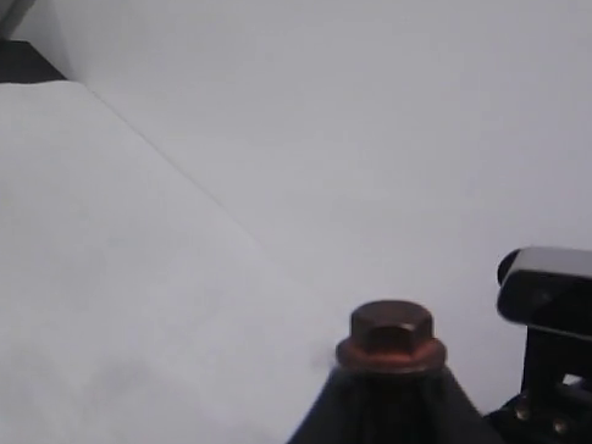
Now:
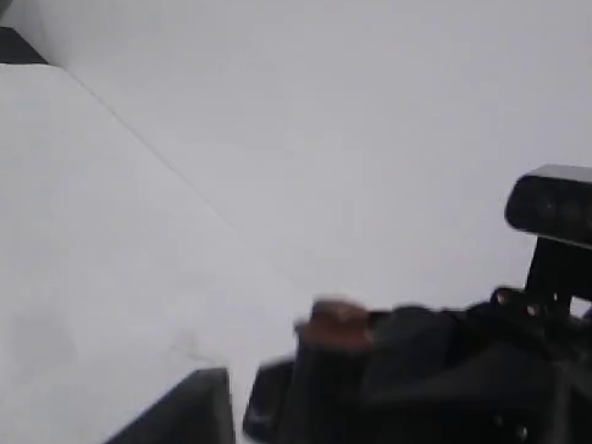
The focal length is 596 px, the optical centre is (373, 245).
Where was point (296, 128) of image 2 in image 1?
[326, 144]
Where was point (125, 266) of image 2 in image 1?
[167, 294]
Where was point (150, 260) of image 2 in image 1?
[189, 284]
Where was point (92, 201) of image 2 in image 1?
[127, 226]
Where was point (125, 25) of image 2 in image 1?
[148, 40]
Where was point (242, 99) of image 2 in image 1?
[271, 115]
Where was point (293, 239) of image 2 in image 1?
[323, 253]
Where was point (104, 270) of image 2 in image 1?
[149, 300]
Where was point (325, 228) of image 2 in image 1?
[355, 242]
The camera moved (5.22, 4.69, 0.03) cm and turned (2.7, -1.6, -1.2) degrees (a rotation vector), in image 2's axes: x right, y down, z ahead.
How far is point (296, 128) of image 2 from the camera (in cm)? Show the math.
In image 1: (326, 144)
Lens distortion: small
Without the rotation = (326, 144) rotated by (-2.7, 1.6, 1.2) degrees = (345, 172)
Parallax in x = 345 − 296 = 49 px
Pixels from centre = 345 − 373 = -28 px
Depth = (focal length × move right − pixels from centre × move ahead) ÷ parallax = (596 × 5.22 − (-28) × 0.03) ÷ 49 = (3111.12 − (-0.84)) ÷ 49 = 3111.96 ÷ 49 = 63.5 cm
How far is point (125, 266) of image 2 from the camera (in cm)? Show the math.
In image 1: (167, 294)
Lens distortion: small
Without the rotation = (167, 294) rotated by (-2.7, 1.6, 1.2) degrees = (183, 318)
Parallax in x = 183 − 125 = 58 px
Pixels from centre = 183 − 373 = -190 px
Depth = (focal length × move right − pixels from centre × move ahead) ÷ parallax = (596 × 5.22 − (-190) × 0.03) ÷ 58 = (3111.12 − (-5.7)) ÷ 58 = 3116.82 ÷ 58 = 53.7 cm
